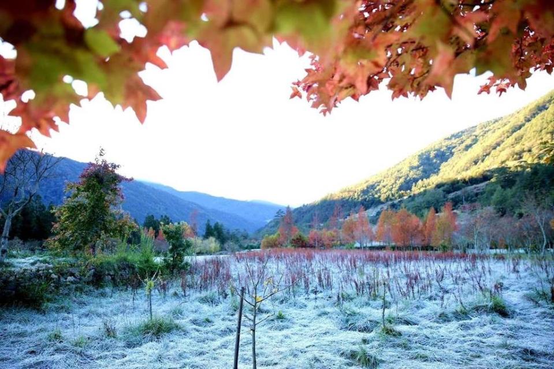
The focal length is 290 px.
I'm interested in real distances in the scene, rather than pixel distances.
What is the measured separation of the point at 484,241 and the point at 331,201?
184 feet

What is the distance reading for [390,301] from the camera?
16.3 feet

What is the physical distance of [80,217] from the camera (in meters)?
7.77

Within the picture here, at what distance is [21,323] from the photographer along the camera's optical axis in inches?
165

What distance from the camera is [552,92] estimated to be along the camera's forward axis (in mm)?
72000

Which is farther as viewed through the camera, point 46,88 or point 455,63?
point 455,63

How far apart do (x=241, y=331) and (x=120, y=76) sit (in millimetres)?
3854

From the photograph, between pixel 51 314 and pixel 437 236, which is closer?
pixel 51 314

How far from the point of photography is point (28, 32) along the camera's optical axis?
1.86 feet

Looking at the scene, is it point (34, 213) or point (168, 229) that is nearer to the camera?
point (168, 229)

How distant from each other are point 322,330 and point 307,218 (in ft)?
209

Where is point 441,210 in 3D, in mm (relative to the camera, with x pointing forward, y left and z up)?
(43844, -24712, -3916)

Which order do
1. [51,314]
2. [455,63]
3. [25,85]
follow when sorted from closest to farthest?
[25,85]
[455,63]
[51,314]

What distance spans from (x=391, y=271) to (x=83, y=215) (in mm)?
8437

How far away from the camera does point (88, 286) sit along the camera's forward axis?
19.8 feet

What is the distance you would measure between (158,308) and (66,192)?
6567 millimetres

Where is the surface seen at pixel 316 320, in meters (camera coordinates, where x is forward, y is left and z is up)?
(4.30, -0.58, -2.01)

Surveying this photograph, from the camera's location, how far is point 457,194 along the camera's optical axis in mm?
49125

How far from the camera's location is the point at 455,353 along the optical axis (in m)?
3.14

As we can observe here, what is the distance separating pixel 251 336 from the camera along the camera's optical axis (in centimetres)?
368

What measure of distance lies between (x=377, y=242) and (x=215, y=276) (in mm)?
31554

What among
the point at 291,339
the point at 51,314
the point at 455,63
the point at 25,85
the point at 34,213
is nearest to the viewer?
the point at 25,85

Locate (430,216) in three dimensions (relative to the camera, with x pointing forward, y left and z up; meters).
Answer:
(26.39, -13.88, -2.93)
